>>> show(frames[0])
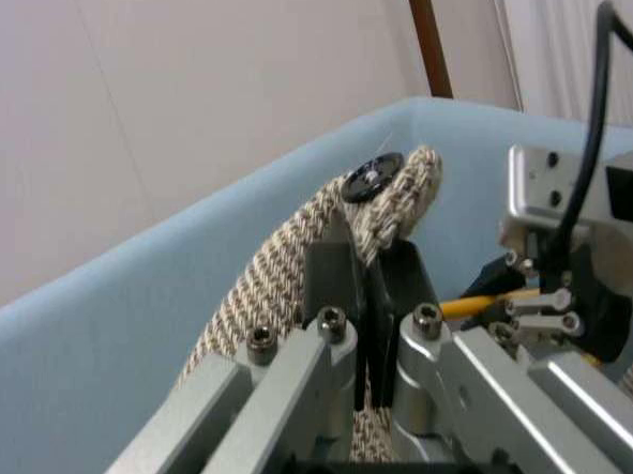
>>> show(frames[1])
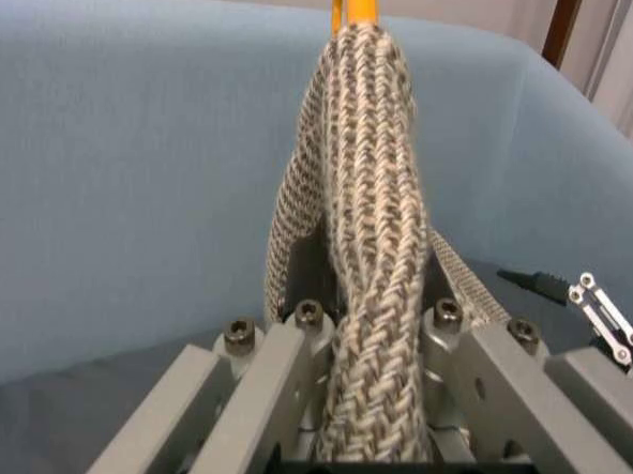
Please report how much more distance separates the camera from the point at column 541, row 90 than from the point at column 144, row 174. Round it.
22 centimeters
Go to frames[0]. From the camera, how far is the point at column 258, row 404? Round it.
7 centimeters
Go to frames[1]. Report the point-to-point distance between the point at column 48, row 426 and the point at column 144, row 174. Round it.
28 centimeters
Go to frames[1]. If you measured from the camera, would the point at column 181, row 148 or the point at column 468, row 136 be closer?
the point at column 181, row 148
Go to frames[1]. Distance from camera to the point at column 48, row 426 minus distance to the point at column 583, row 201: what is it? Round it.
-18 centimeters
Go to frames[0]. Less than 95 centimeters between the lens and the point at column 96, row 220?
yes
